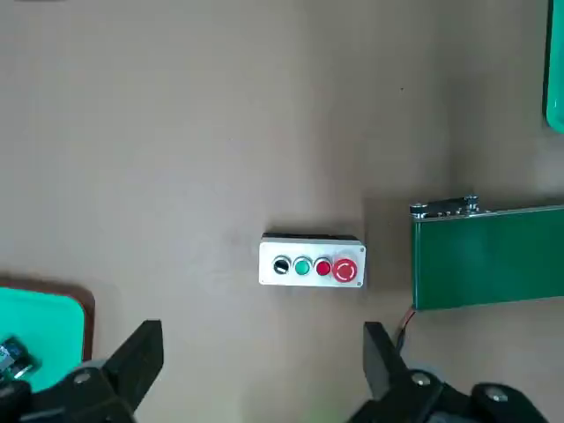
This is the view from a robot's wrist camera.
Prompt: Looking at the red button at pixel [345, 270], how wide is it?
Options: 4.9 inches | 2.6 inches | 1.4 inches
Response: 1.4 inches

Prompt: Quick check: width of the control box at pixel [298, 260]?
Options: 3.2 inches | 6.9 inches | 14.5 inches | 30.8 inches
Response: 3.2 inches

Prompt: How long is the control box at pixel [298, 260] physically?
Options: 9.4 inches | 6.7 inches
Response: 6.7 inches

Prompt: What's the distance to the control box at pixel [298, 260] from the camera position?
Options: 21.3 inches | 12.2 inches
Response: 21.3 inches

